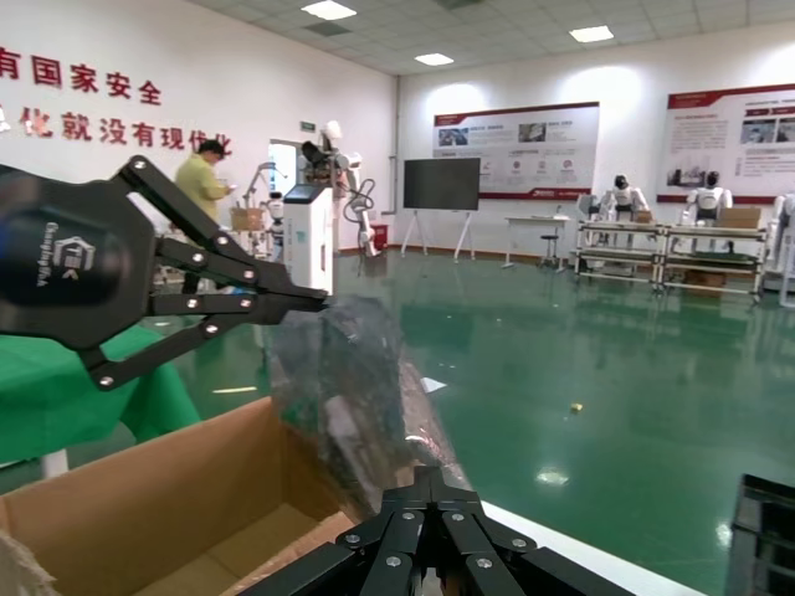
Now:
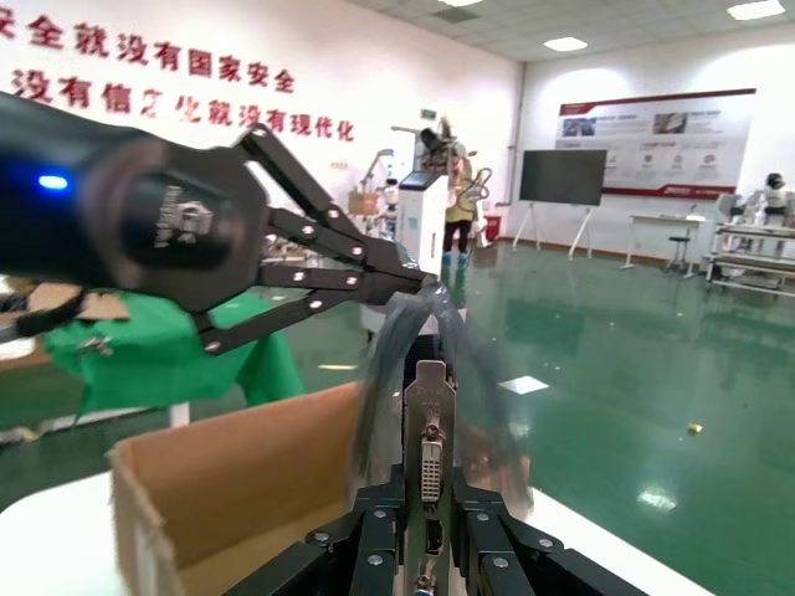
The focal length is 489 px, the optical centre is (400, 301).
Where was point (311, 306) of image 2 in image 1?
[207, 330]
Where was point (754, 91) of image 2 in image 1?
[598, 104]
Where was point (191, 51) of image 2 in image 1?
[34, 58]
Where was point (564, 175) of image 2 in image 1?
[444, 183]
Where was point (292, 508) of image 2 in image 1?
[199, 541]
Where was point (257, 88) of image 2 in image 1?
[119, 100]
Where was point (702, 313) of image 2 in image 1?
[574, 303]
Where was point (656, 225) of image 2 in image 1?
[529, 225]
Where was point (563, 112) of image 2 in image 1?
[437, 123]
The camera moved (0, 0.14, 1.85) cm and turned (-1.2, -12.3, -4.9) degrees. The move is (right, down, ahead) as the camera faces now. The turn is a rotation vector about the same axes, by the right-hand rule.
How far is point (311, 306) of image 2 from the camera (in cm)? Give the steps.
Match in image 1: (207, 330)
Lens distortion: small
Corrected for the turn = (207, 330) rotated by (1.2, 12.3, 4.9) degrees = (319, 307)
Shift in x = 319 - 311 = 8 px, too small to triangulate
Depth ≈ 23.7 cm
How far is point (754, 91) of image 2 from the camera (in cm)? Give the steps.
Match in image 1: (598, 104)
Lens distortion: small
Corrected for the turn = (598, 104) rotated by (1.2, 12.3, 4.9) degrees = (757, 91)
Shift in x = 757 - 754 = 3 px, too small to triangulate
Depth ≈ 535.9 cm
